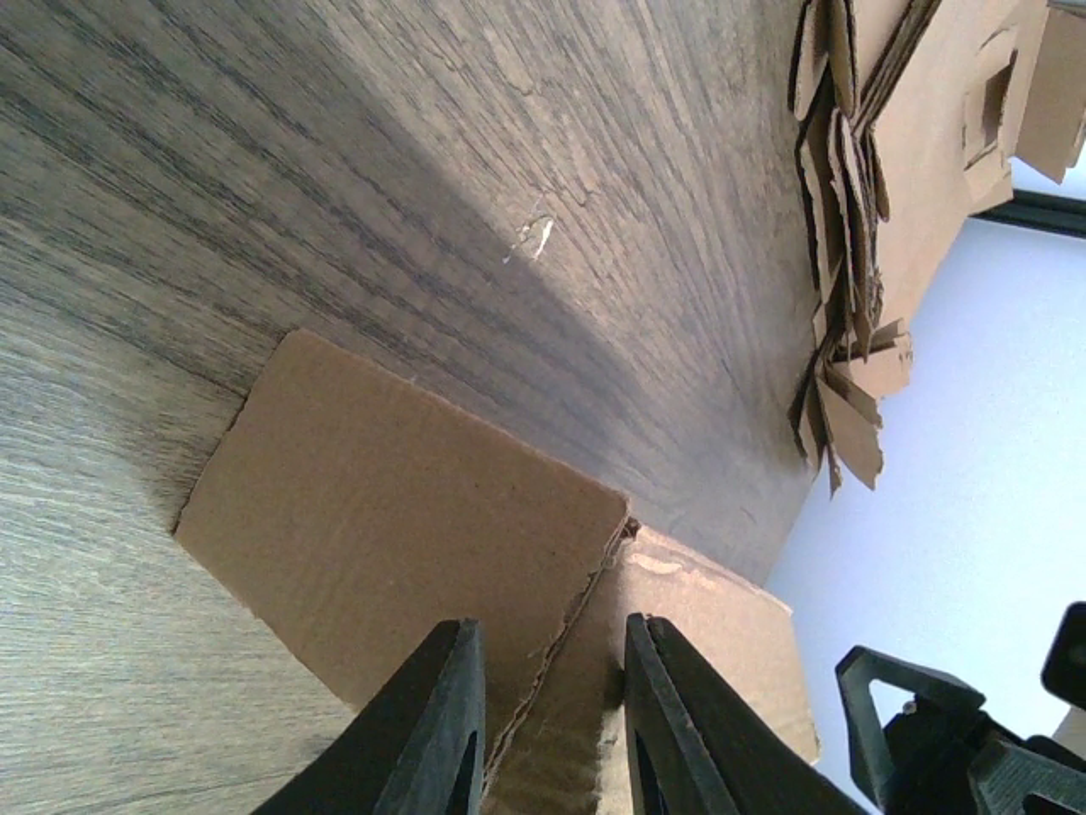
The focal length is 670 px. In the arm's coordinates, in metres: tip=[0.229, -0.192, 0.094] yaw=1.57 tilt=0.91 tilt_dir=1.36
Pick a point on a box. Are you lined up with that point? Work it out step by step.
Box: at (360, 510)
Going straight down, the gripper lands at: (533, 642)
Error right in the picture ≈ 0.001 m
Error up in the picture ≈ 0.003 m
Picture right, in the arm's axes = (cos(yaw), sin(yaw)) = (cos(1.57), sin(1.57)) = (0.001, 1.000)
Picture up, in the arm's axes = (-sin(yaw), cos(yaw)) = (-1.000, 0.001)
Move = error right × picture right + error up × picture up = 0.001 × (0.001, 1.000) + 0.003 × (-1.000, 0.001) = (-0.003, 0.001) m
New position = tip + move = (0.229, -0.192) + (-0.003, 0.001) = (0.226, -0.191) m
Length of the move = √((-0.003)² + 0.001²) = 0.003 m
Lined up (within 0.02 m)? 0.003 < 0.02, so yes
